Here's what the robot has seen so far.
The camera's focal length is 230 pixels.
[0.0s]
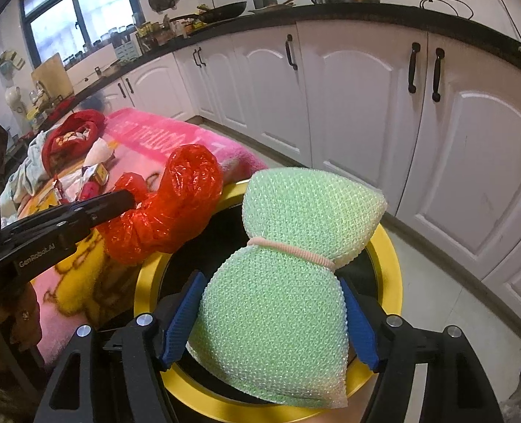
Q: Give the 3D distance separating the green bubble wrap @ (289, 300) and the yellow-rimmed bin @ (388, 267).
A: 5.4 in
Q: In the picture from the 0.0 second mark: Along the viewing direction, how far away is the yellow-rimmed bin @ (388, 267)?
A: 6.9 in
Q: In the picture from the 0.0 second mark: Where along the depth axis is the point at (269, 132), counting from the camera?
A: 40.1 in
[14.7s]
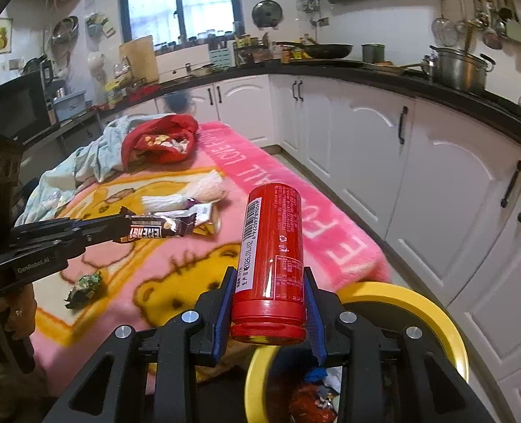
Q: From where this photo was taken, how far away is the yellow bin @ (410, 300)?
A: 9.1 in
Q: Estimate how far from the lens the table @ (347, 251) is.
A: 10.2 in
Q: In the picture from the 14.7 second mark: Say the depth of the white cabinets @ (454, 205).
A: 18.3 in
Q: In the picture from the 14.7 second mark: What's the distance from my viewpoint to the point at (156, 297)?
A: 9.2 in
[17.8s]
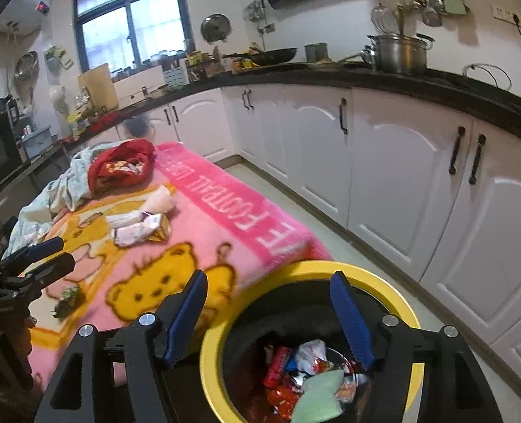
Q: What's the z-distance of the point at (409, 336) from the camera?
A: 2.4 in
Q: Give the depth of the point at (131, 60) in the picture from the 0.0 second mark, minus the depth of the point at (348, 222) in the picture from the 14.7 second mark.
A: 44.2 in
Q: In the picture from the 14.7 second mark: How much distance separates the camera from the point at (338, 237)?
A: 11.0 in
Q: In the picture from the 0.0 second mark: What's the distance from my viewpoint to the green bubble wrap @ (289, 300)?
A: 3.4 in
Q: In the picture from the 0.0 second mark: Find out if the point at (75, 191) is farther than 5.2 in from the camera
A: Yes
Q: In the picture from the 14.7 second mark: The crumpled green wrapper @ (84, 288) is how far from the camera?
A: 8.7 in
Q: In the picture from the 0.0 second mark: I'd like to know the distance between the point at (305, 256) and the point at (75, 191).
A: 15.1 in
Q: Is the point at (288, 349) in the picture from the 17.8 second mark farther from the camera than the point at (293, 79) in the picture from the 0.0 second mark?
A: No
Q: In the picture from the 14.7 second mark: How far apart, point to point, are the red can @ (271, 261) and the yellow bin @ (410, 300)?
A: 9.9 in
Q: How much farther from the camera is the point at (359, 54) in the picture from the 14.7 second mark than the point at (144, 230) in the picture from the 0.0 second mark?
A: 40.0 in
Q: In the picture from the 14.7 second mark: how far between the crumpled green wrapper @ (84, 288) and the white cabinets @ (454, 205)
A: 32.6 in
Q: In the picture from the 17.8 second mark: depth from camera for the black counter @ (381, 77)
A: 18.1 in
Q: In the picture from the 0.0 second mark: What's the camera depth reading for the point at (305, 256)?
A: 3.8 in
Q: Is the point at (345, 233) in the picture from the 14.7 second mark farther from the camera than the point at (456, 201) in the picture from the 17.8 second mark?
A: No
